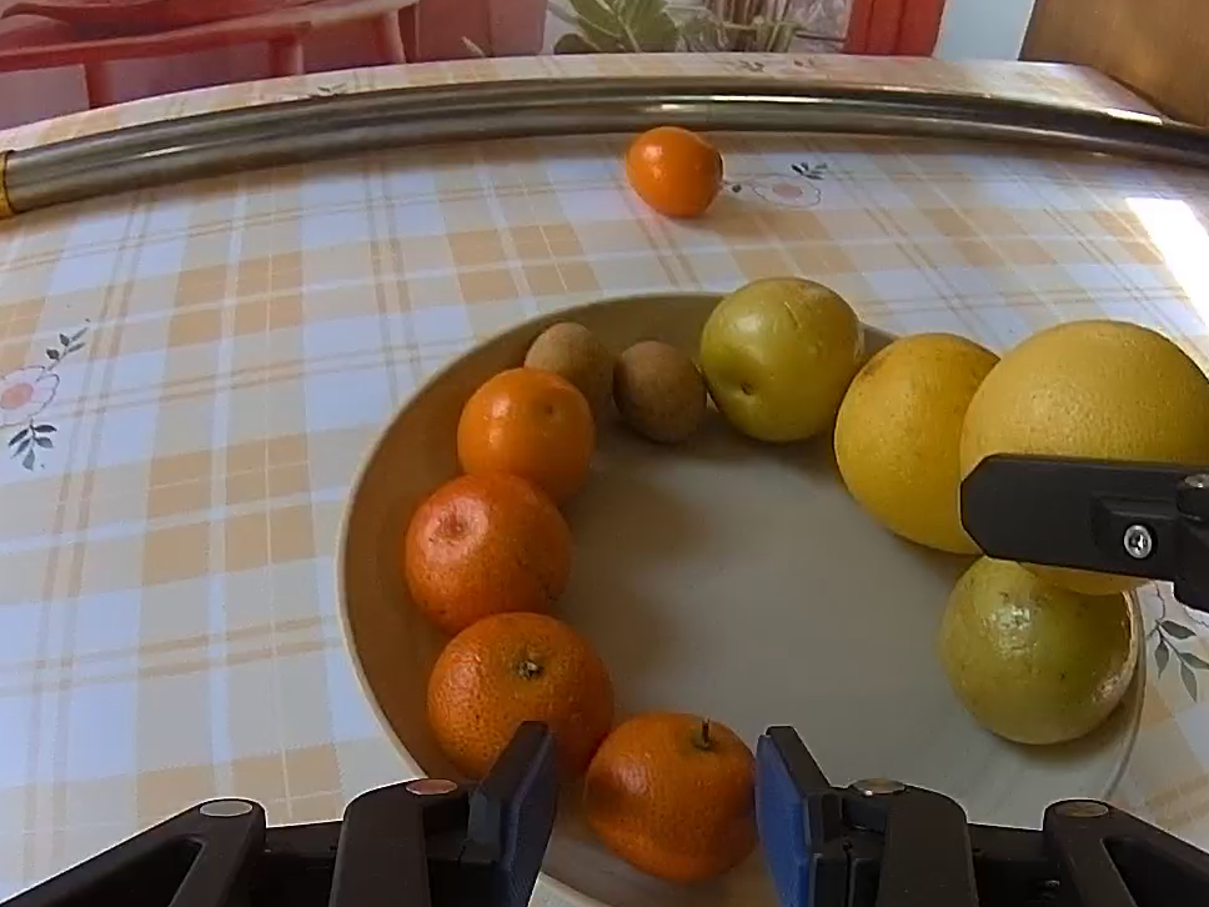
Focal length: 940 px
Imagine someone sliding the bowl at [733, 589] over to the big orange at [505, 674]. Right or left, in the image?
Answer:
left
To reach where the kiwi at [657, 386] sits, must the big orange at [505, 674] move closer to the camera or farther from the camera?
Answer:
farther
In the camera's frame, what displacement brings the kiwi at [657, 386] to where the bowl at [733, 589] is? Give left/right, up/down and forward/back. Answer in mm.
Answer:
19 millimeters to the right / 54 millimeters down / 22 millimeters back
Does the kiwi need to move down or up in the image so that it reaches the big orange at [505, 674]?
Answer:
down
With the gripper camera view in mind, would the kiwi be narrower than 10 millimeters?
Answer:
no
